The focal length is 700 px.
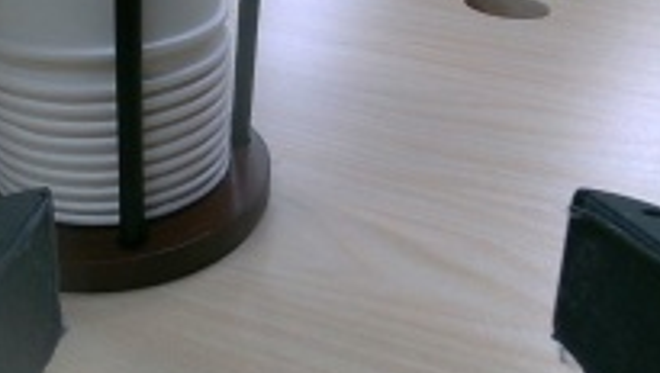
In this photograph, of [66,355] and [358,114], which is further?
[358,114]

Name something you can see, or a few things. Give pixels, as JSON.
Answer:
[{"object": "wire holder", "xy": [120, 43]}]

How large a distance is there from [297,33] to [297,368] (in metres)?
0.230

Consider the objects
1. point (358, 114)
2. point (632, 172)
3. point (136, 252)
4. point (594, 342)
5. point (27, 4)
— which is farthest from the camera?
point (358, 114)

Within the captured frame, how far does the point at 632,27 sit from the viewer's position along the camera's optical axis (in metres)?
0.418

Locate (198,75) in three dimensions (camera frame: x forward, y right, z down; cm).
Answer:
(19.0, -3.7, -3.1)

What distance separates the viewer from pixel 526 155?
0.913ft

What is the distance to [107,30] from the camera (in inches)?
6.56

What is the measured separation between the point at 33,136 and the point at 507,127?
191mm

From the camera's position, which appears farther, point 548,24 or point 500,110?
point 548,24

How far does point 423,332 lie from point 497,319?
0.072 ft

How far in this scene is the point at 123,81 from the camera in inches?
6.50

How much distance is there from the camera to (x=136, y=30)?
0.526ft

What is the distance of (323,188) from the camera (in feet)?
0.803

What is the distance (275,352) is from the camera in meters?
0.178

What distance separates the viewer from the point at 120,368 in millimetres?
168

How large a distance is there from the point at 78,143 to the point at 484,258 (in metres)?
0.124

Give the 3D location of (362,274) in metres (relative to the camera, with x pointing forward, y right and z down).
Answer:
(0.208, 0.009, 0.026)
